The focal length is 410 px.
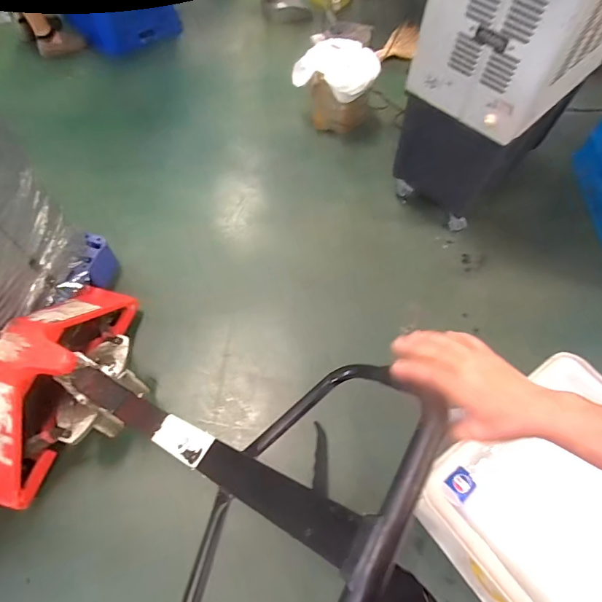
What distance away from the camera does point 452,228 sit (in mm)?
1617

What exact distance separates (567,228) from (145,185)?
1.583m

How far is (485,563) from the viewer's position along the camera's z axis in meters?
0.791

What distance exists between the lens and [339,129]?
1788 mm

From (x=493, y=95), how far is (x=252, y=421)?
1.159 m

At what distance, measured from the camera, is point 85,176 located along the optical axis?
4.818ft

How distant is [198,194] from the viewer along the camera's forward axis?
1644 mm

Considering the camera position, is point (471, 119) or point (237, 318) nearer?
point (471, 119)

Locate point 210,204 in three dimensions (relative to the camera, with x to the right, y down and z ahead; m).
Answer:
(-0.364, -0.387, 1.649)

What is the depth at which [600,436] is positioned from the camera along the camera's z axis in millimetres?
357

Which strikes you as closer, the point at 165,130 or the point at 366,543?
the point at 366,543

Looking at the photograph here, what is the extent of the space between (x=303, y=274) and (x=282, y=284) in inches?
3.79

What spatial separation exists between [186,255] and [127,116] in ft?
1.957

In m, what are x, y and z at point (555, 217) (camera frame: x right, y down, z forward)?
(0.933, -0.306, 1.507)

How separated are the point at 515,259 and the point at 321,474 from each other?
1.446 meters

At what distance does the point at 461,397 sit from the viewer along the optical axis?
16.00 inches

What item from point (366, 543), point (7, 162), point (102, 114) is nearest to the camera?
point (366, 543)

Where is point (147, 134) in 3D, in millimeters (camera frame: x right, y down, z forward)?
(-605, -657, 1621)

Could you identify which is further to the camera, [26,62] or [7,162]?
[26,62]

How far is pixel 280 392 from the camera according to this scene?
137.9 centimetres

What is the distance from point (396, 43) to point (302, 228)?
103.5cm

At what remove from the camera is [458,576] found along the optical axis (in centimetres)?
109.7

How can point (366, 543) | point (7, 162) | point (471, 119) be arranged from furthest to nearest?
point (471, 119) → point (7, 162) → point (366, 543)
